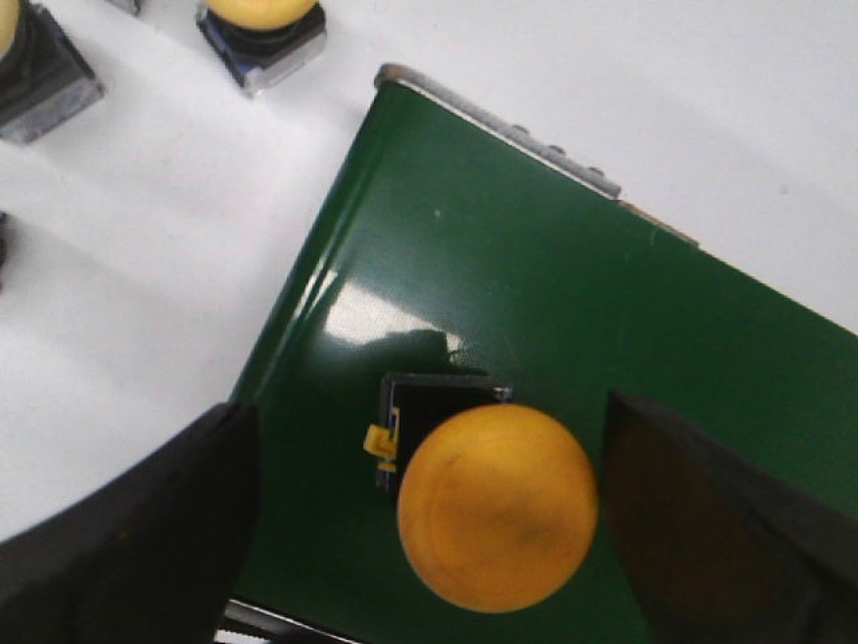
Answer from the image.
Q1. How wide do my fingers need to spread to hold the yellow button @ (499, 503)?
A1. ~0.037 m

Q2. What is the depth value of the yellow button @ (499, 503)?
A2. ~0.118 m

